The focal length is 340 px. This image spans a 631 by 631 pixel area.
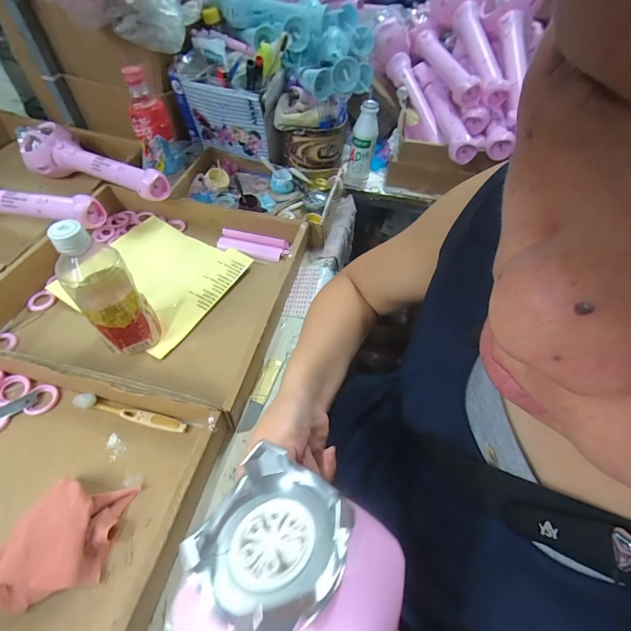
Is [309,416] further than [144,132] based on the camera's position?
No

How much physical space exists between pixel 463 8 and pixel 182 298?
83.6 cm

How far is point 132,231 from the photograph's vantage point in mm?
598

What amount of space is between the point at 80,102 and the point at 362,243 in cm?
68.5

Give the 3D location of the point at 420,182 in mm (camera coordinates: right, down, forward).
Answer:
(221, -280, 720)

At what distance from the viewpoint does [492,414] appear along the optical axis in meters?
0.242

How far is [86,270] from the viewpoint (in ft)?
1.334

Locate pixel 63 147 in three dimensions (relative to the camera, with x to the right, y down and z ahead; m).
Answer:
(-0.454, -0.303, 0.618)

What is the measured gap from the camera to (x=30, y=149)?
0.632m

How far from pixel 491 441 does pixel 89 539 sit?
1.219 ft

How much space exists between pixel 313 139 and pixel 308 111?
0.047 metres

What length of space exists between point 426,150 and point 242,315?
502 millimetres

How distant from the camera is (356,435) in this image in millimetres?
446

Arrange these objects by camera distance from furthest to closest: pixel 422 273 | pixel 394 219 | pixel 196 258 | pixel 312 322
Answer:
pixel 394 219 → pixel 196 258 → pixel 312 322 → pixel 422 273

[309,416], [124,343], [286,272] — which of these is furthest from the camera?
[286,272]

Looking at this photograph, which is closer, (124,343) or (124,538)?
(124,538)

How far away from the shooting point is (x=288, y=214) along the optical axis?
0.667 metres

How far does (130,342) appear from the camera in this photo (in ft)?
1.424

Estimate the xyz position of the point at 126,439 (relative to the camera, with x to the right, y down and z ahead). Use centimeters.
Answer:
(-21.5, 14.1, 39.0)

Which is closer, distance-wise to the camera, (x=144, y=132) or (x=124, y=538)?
(x=124, y=538)

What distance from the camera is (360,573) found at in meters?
0.152

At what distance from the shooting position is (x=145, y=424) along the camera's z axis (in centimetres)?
39.7

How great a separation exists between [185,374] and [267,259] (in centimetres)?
23.6
